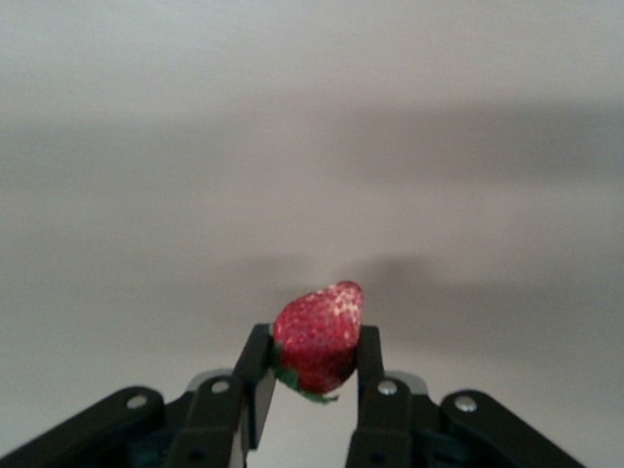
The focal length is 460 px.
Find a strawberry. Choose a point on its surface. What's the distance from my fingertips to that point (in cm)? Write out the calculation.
Where the fingertips would meet: pixel (317, 353), depth ≈ 16.4 cm
Strawberry: pixel (314, 333), depth ≈ 13.3 cm
Forward = object depth - fingertip depth = 13.3 - 16.4 = -3.1 cm
Right of the fingertips ≈ 0.1 cm
Down from the fingertips ≈ -1.7 cm
Straight-line distance = sqrt(forward^2 + right^2 + down^2) = sqrt((-3.1)^2 + 0.1^2 + (-1.7)^2) = 3.5 cm
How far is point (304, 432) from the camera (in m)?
0.231
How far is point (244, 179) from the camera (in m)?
0.197
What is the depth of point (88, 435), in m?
0.098
